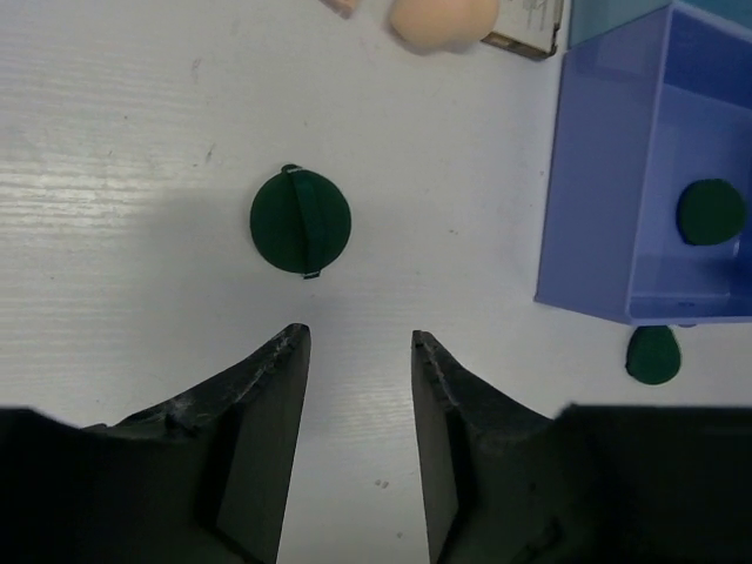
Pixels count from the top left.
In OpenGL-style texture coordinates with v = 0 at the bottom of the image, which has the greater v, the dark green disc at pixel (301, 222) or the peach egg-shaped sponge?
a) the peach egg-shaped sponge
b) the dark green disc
a
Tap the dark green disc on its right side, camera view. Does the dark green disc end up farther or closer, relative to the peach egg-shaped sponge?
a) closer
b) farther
b
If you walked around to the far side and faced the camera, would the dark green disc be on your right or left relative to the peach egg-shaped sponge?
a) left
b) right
b
